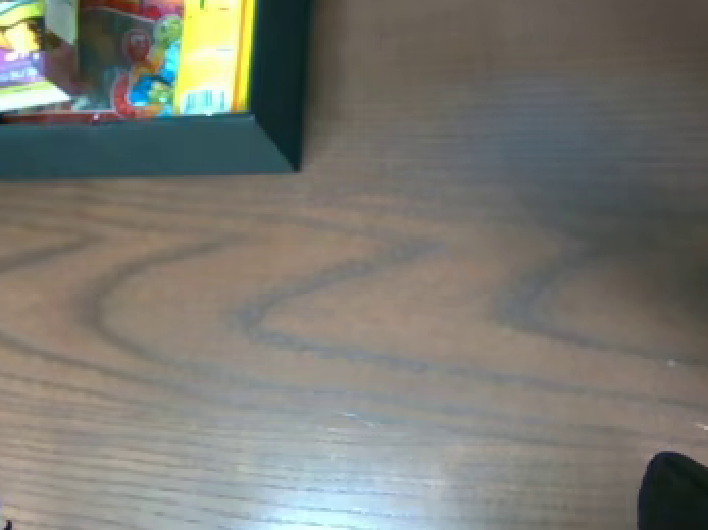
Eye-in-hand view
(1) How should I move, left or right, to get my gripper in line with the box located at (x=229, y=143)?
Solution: left
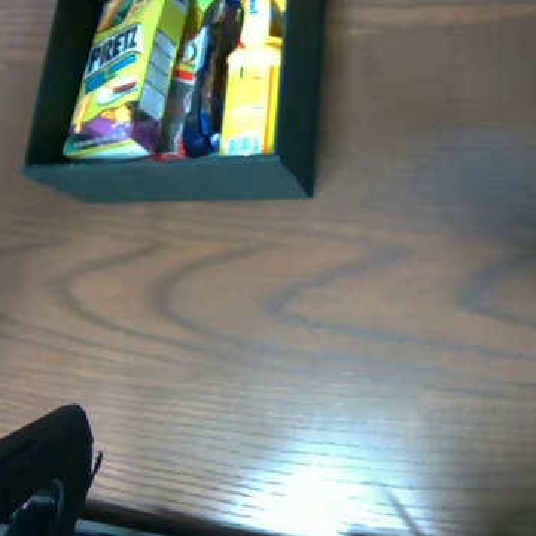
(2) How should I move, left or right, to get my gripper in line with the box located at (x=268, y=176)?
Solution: left
